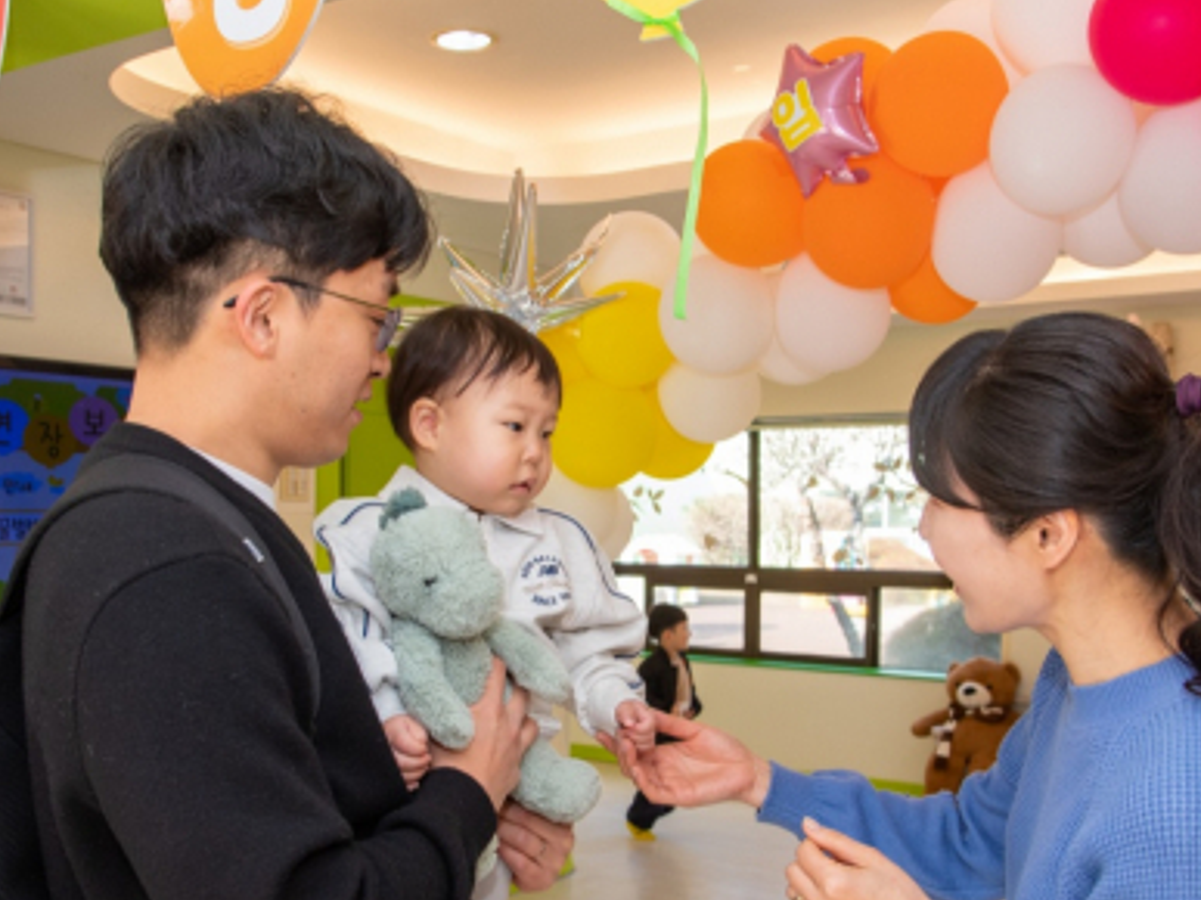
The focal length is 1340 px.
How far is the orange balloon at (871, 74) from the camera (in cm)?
301.5
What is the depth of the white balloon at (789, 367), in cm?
365.0
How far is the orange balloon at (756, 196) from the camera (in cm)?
321.2
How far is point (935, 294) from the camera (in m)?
3.312
